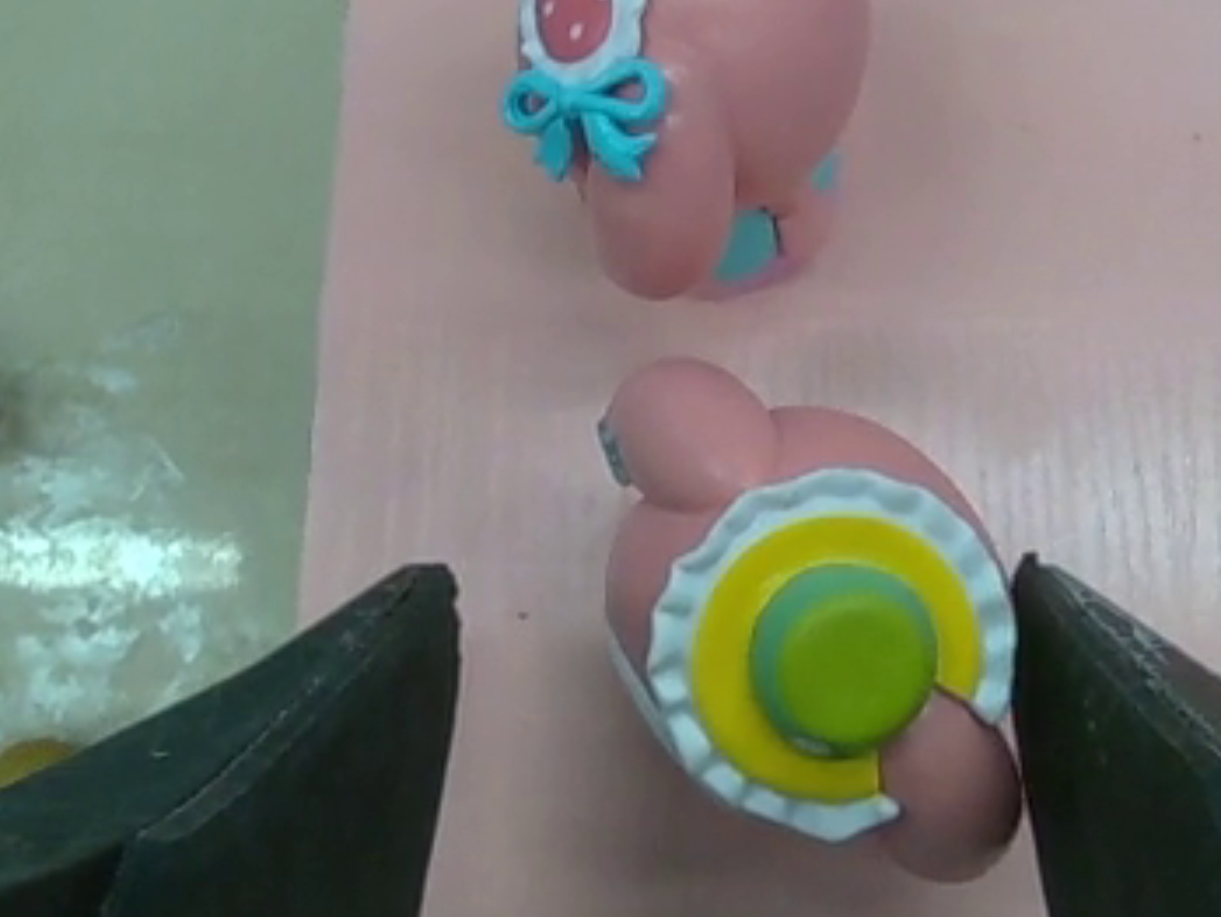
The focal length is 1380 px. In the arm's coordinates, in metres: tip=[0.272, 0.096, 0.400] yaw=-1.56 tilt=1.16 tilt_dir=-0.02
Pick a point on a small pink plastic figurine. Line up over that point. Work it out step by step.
Small pink plastic figurine: pixel (809, 624)
Where the gripper would land: (729, 593)
Error right in the picture ≈ 0.006 m
Error up in the picture ≈ -0.008 m
Picture right, in the arm's axes = (cos(yaw), sin(yaw)) = (cos(-1.56), sin(-1.56)) = (0.011, -1.000)
Picture up, in the arm's axes = (-sin(yaw), cos(yaw)) = (1.000, 0.011)
Move = error right × picture right + error up × picture up = 0.006 × (0.011, -1.000) + (-0.008) × (1.000, 0.011) = (-0.008, -0.006) m
New position = tip + move = (0.272, 0.096) + (-0.008, -0.006) = (0.264, 0.090) m
Length of the move = √((-0.008)² + (-0.006)²) = 0.010 m
Lined up before moving (within 0.02 m)? 0.010 < 0.02, so yes
